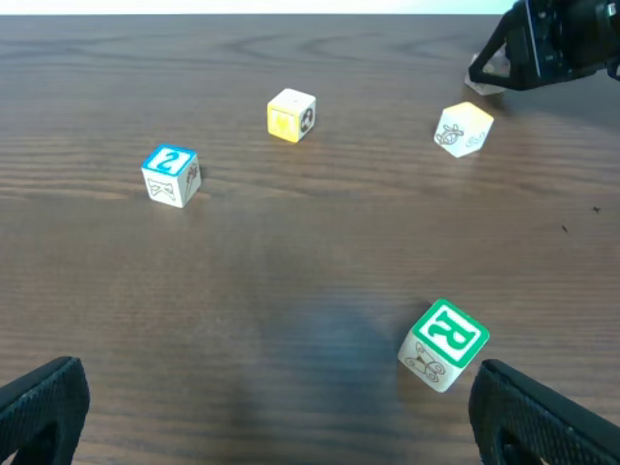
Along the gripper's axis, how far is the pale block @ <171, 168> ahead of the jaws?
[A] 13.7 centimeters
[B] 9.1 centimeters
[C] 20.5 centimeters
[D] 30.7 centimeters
C

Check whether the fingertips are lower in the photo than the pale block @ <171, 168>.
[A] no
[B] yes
B

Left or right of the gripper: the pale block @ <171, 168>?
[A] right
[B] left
B

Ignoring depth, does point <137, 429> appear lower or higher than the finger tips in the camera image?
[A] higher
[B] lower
B

